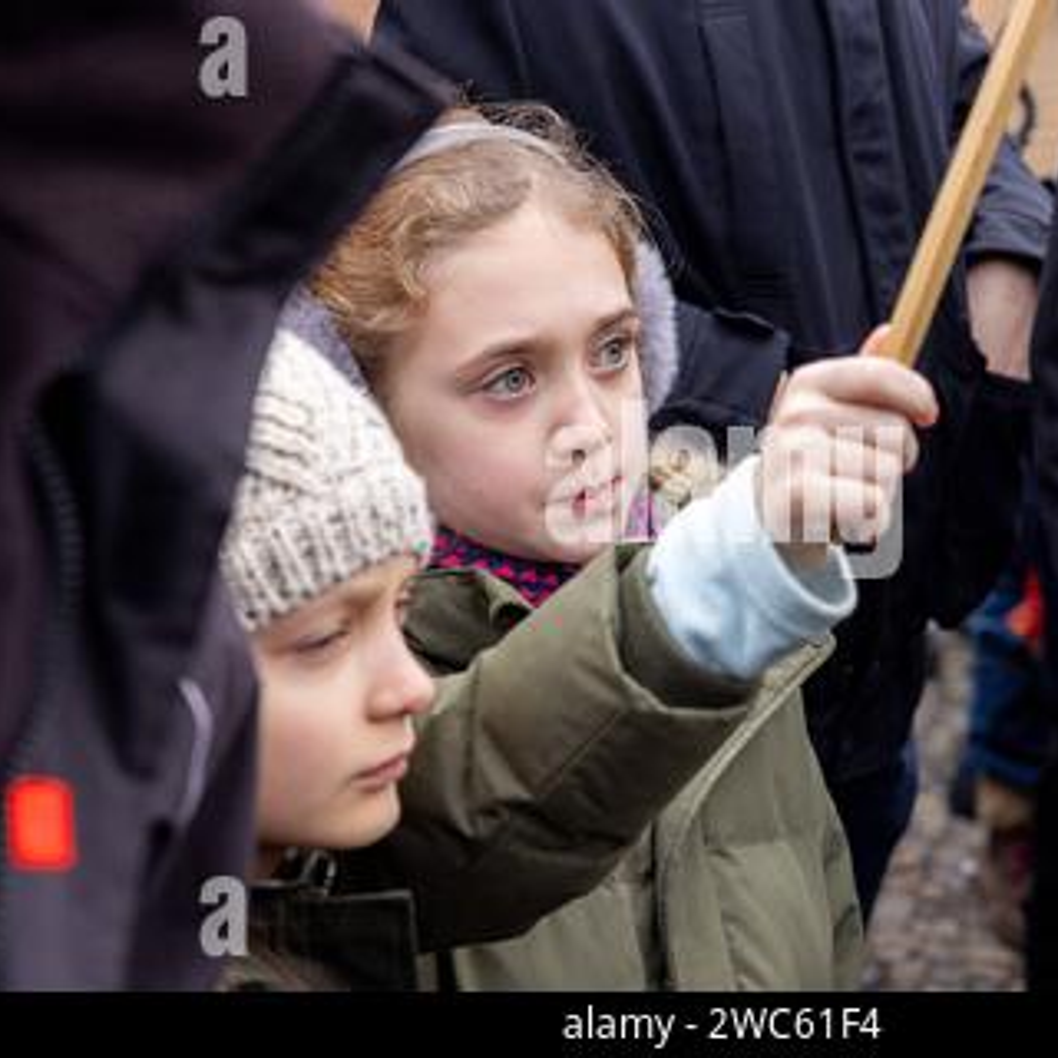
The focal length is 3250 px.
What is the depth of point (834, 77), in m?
2.492
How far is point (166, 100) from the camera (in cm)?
142.1
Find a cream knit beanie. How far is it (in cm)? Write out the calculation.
Location: (315, 490)
Edge pixels: (299, 606), (332, 368)
Size in the image = √((332 − 299)² + (606 − 368)²) = 240 px
Physical size ≈ 13.0 cm
Depth = focal length × physical size / size in the image = 3250 × 13.0 / 240 = 176.0 cm
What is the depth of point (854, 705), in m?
2.605
